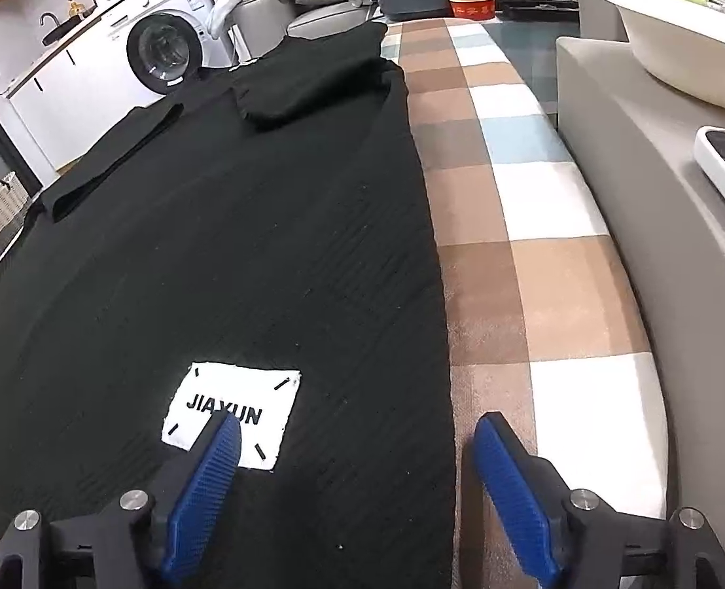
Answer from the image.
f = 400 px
Q1. For this image, is the camera closer to the spot at pixel x=367, y=403 or not, when compared with the spot at pixel x=161, y=146? True or false?
A1. True.

Q2. Please compute the straight-line distance between the spot at pixel x=415, y=399 and the spot at pixel x=139, y=230. Answer in inches. Digits only.
A2. 10.1

Q3. Give an estimate of the distance between the spot at pixel x=655, y=349 and the spot at pixel x=133, y=326. Answer in inches. Digits only.
A3. 10.6

Q4. distance the spot at pixel x=161, y=146 and the spot at pixel x=367, y=403
Answer in inches. Digits only.
A4. 15.8

